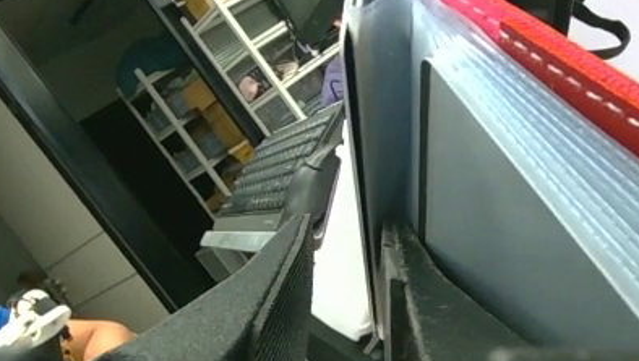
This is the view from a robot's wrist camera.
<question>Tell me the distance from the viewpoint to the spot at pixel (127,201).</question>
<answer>159.8 inches</answer>
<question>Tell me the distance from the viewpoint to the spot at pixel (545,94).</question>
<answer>3.6 inches</answer>
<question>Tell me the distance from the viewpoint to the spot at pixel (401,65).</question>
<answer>4.6 inches</answer>
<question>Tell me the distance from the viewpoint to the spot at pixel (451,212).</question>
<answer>4.3 inches</answer>
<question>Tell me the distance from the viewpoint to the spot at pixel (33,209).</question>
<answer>165.8 inches</answer>
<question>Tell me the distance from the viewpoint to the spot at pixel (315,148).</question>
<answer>27.1 inches</answer>
